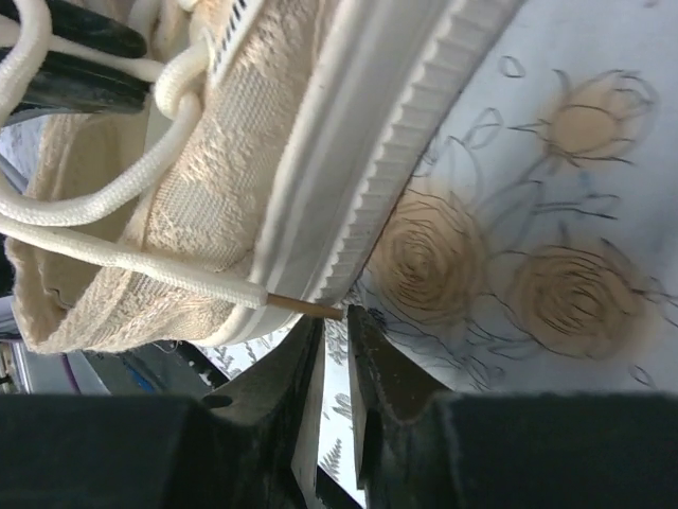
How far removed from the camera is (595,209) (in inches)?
3.77

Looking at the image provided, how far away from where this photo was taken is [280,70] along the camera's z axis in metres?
0.09

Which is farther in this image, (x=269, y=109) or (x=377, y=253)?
(x=377, y=253)

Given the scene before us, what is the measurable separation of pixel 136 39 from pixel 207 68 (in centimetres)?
2.1

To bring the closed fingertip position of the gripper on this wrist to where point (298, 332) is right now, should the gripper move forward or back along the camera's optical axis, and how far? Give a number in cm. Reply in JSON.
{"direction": "back", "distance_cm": 3.2}

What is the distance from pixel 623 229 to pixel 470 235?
0.114 ft

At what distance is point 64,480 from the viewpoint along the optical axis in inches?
1.18

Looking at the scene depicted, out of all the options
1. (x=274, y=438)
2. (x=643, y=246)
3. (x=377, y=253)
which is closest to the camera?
(x=274, y=438)

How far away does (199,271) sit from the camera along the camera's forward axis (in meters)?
0.10

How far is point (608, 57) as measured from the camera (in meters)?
0.09

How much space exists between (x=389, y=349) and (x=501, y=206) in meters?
0.04

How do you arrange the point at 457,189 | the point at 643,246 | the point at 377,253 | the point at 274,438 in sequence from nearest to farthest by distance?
the point at 274,438 < the point at 643,246 < the point at 457,189 < the point at 377,253

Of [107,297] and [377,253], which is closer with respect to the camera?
[107,297]

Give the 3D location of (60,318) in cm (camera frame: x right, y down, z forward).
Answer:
(-7.3, 1.7, 11.9)

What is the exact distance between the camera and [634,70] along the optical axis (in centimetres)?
8.6

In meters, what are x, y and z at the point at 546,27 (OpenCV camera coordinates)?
(0.043, -0.047, 0.095)

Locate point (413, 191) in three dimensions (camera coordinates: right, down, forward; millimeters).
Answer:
(21, -17, 128)

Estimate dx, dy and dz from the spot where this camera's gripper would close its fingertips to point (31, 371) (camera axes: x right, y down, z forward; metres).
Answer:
(-0.507, 0.173, 0.597)

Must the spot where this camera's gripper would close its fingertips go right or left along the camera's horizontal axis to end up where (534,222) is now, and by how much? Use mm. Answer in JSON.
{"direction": "right", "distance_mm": 46}

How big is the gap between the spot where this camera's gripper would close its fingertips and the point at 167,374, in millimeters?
190

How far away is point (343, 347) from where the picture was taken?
0.537 ft

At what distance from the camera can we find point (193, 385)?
26.7cm

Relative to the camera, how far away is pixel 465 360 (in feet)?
0.42

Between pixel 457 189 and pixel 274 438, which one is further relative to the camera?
pixel 457 189

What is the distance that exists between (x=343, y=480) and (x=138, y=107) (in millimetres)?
154

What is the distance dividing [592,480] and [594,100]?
84 millimetres

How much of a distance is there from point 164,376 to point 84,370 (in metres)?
0.20
